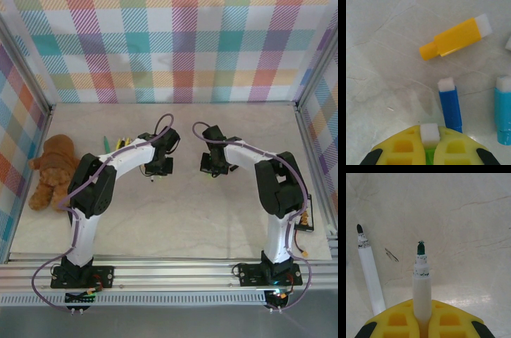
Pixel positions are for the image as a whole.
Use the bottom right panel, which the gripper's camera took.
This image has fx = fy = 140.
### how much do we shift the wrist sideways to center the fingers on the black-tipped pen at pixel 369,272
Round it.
left by 0.04 m

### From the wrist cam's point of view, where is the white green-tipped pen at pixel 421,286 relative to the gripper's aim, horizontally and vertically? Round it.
left by 0.00 m and up by 0.03 m

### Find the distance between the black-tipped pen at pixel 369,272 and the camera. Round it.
approx. 0.10 m

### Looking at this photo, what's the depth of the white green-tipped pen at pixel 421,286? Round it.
approx. 0.06 m

